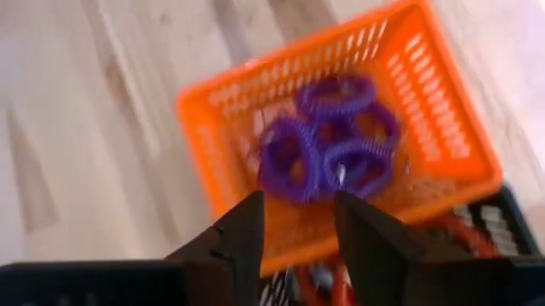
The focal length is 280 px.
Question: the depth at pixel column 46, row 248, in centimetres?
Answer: Around 23.0 cm.

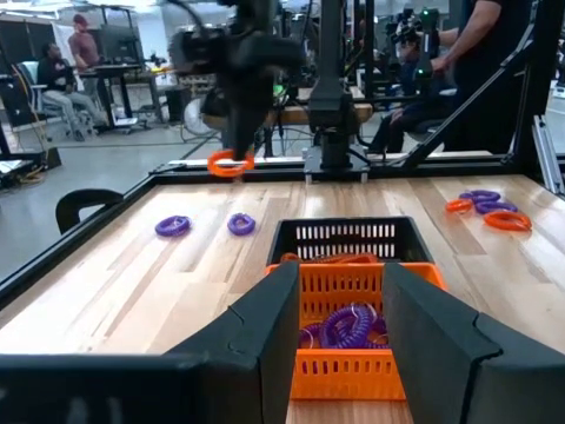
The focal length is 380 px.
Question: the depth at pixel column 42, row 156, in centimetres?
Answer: Around 386.2 cm.

